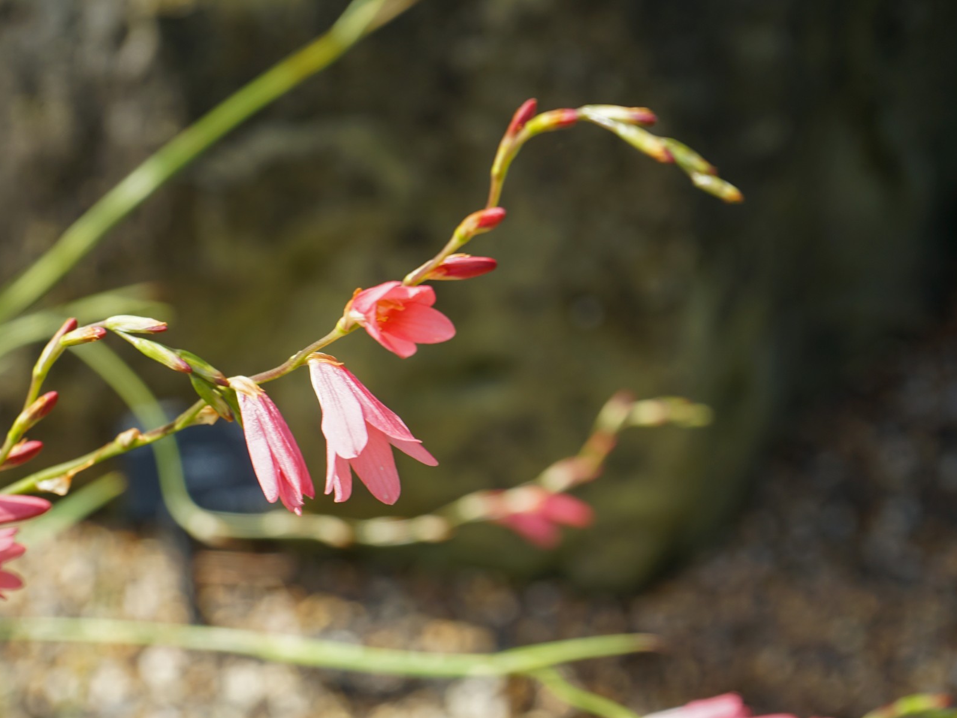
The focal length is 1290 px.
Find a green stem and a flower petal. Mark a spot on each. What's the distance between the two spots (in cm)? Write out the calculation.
Green stem: at (287, 649), depth ~ 33.9 cm
Flower petal: at (339, 407), depth ~ 22.7 cm
Difference across the image ~ 6.6 cm
Depth difference = 33.9 - 22.7 = 11.2 cm
Total distance = sqrt(difference across the image**2 + depth difference**2) = sqrt(6.6**2 + 11.2**2) = 13.0 cm
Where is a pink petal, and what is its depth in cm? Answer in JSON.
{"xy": [696, 715], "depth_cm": 32.8}
